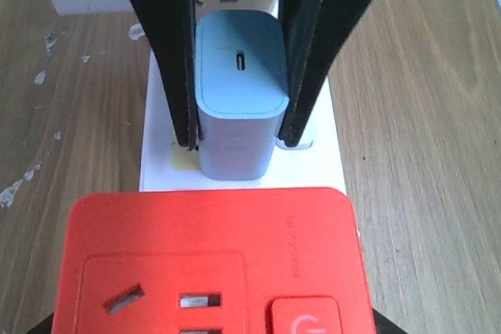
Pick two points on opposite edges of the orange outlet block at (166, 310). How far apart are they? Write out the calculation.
Real span ≈ 5.8 cm
Endpoints: (56, 310), (370, 310)
Apparent span = 370 − 56 = 314 px
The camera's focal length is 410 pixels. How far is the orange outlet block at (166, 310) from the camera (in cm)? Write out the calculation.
Distance = focal length × real span / apparent span = 410 × 5.8 / 314 = 7.6 cm
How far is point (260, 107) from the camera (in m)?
0.116
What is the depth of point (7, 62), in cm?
21.5
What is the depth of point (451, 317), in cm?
16.0
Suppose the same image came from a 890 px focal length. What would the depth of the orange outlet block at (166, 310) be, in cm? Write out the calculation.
Distance = focal length × real span / apparent span = 890 × 5.8 / 314 = 16.4 cm
